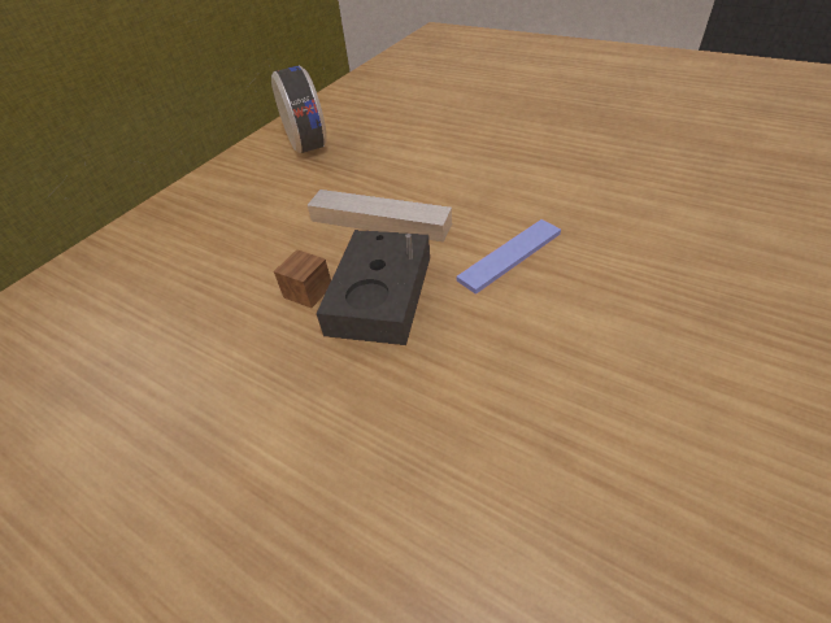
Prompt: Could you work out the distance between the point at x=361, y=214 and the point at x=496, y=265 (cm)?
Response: About 13.1 cm

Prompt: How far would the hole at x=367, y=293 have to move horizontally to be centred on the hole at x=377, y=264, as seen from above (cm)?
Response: About 3.2 cm

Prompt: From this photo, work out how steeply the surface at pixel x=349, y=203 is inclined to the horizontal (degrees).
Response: About 0 deg

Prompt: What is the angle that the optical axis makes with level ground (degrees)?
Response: About 46 deg

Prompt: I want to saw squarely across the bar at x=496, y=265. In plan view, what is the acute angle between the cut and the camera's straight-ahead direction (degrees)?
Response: About 41 deg

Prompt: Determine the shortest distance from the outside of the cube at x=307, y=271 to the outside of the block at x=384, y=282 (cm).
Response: About 1.0 cm

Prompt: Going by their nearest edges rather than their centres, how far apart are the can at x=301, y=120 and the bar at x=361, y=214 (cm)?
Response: About 8.6 cm

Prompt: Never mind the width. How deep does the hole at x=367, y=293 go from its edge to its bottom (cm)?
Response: About 0.5 cm

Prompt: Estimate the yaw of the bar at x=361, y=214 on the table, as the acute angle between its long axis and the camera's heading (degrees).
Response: About 66 deg

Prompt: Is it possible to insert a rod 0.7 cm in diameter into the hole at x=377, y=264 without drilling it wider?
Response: Yes

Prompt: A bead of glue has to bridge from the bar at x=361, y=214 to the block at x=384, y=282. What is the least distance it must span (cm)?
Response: About 2.3 cm

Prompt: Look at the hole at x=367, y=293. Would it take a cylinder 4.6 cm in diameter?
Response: No

